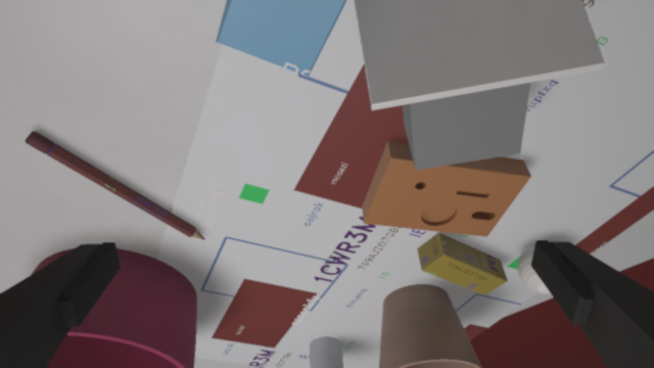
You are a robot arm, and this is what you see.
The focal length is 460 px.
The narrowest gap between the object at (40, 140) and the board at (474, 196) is 124 millimeters.
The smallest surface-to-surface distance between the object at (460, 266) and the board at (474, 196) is 18 millimeters.
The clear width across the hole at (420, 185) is 7 millimeters.
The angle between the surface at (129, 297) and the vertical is 6°.
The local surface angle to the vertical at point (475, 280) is 90°.
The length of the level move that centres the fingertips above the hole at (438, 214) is 196 millimeters.
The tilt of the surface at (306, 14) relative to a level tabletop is 0°.
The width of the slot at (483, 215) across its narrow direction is 8 millimeters.
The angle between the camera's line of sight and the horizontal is 44°.
